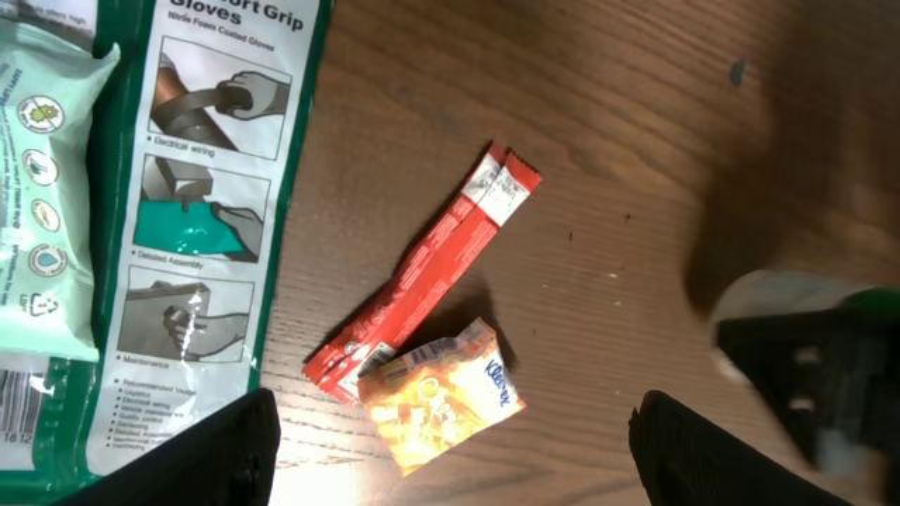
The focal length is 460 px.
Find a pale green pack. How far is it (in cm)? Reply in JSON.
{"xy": [54, 76], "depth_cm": 15.6}
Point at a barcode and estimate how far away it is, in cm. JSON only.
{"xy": [20, 395], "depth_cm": 19.0}
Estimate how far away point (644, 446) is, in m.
0.091
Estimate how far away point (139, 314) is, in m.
0.195
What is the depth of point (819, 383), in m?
0.189
